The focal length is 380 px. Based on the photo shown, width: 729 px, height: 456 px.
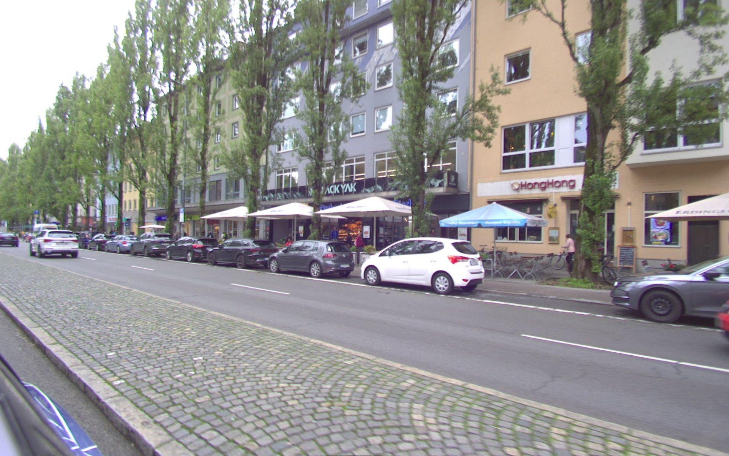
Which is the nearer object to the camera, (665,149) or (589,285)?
(589,285)

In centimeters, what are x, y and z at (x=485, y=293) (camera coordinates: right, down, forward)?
(368, 188, 1101)

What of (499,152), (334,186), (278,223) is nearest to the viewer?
(499,152)

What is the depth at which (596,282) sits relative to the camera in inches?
486

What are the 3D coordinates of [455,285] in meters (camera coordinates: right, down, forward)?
(2.69, 1.60, 10.59)

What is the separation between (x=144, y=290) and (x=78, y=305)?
295cm

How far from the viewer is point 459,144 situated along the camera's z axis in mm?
22372

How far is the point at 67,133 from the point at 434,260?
74.7 metres

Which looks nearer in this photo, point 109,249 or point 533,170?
point 533,170

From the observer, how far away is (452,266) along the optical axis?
10.5 meters

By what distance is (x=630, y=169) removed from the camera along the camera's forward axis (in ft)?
55.0

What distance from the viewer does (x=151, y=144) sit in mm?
33976

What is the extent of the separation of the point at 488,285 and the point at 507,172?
1010cm

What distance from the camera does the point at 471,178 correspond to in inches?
855

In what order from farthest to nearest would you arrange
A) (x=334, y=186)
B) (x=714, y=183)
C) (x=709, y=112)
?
(x=334, y=186)
(x=714, y=183)
(x=709, y=112)

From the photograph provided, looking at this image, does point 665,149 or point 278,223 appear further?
point 278,223

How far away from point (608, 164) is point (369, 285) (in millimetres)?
9003

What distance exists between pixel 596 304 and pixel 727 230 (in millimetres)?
12427

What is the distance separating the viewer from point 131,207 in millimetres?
59023

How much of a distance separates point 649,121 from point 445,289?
8415 mm

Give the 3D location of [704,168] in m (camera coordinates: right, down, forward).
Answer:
(13.81, -2.28, 15.14)

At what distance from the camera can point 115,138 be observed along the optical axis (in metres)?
39.0

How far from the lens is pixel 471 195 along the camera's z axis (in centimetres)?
2169
